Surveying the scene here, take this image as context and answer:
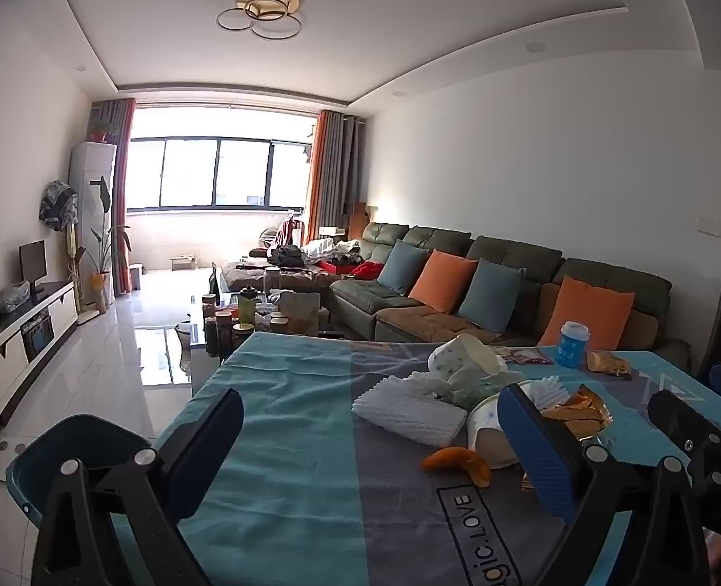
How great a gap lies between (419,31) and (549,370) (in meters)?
2.464

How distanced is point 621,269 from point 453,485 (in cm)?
167.4

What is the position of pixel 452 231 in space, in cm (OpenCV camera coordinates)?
(72.3, -48.8, 239.8)

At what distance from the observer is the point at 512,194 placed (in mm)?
2020

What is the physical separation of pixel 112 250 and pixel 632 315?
14.279 ft

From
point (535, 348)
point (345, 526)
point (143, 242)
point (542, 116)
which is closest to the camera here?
point (345, 526)

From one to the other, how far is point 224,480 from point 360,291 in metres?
2.074

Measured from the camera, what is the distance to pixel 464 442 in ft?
0.969

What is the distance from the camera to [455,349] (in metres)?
0.373

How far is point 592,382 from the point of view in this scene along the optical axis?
418 mm

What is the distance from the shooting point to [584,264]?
1.453m

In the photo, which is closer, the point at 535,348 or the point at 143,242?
the point at 535,348

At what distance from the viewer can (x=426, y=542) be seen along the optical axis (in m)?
0.173

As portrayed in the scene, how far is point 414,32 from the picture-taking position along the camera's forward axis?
176.5 cm

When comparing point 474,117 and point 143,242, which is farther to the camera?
point 143,242

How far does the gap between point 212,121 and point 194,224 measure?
1628mm

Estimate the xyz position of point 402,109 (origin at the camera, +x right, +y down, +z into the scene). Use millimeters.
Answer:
(469, -2130, 3197)

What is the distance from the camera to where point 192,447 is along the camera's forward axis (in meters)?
0.068

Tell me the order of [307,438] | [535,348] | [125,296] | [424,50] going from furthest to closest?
[125,296]
[424,50]
[535,348]
[307,438]

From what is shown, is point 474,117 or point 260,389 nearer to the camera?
point 260,389

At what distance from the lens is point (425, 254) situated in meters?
2.326

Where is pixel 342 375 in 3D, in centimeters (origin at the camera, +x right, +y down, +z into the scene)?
(-2.5, 11.4, 42.7)

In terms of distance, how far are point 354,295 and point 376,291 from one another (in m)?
0.174
